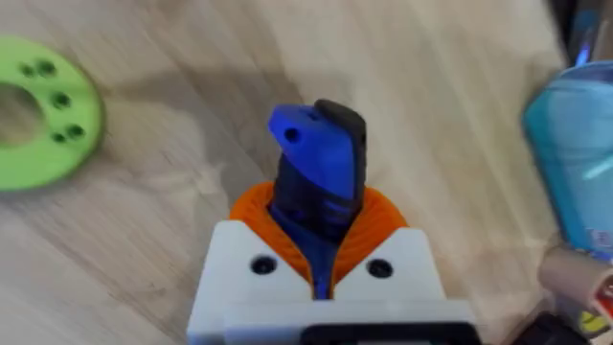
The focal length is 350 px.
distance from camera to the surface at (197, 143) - 25cm
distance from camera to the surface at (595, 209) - 35cm
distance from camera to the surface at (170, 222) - 25cm
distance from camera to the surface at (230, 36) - 24cm
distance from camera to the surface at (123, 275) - 25cm
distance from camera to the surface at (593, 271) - 37cm
